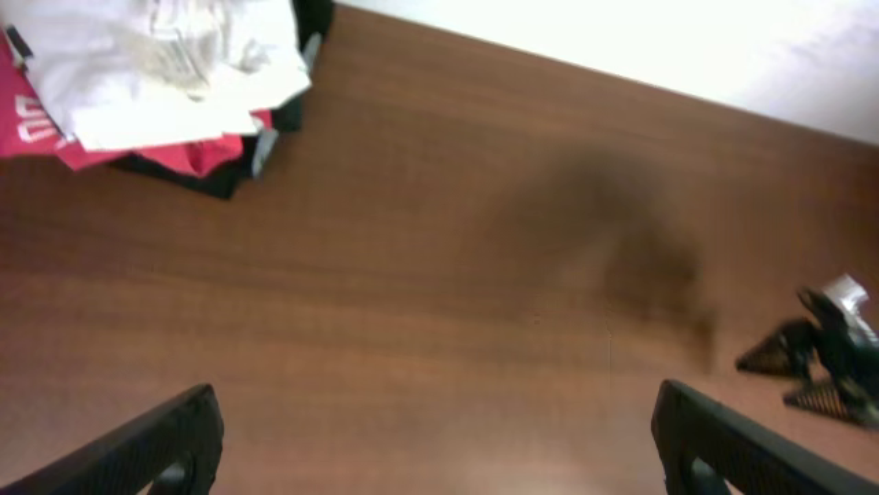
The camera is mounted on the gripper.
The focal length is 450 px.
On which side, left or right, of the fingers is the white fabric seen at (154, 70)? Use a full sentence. Relative to the gripper, the white fabric is on the left.
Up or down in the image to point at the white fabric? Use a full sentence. Aiming the end effector at the white fabric requires, in the camera image, a move up.
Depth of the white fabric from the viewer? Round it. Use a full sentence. The camera is separated from the white fabric by 39 centimetres.
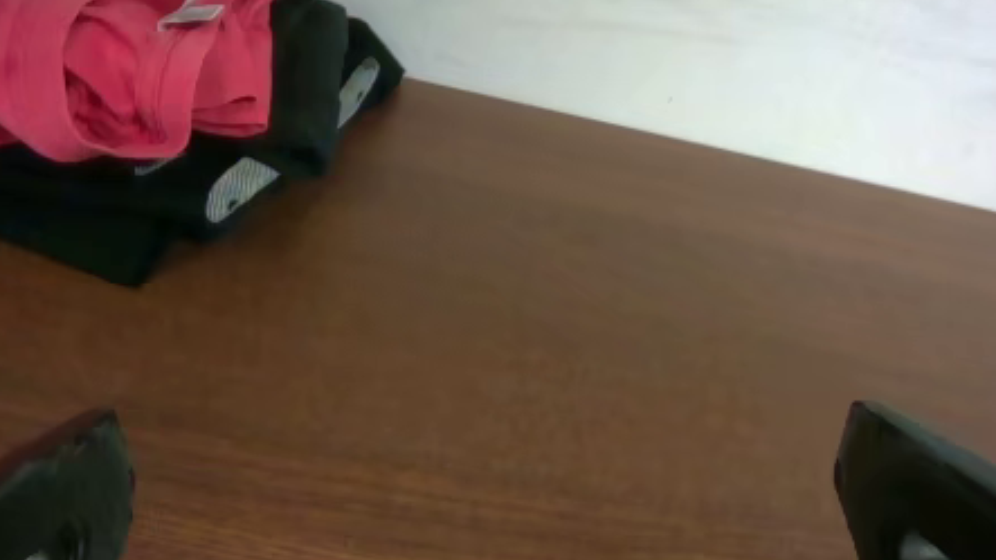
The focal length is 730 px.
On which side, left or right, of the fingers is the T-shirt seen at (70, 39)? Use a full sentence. Relative to the gripper, the T-shirt seen at (70, 39) is on the left.
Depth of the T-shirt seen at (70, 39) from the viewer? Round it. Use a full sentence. The camera is separated from the T-shirt seen at (70, 39) by 33 centimetres.
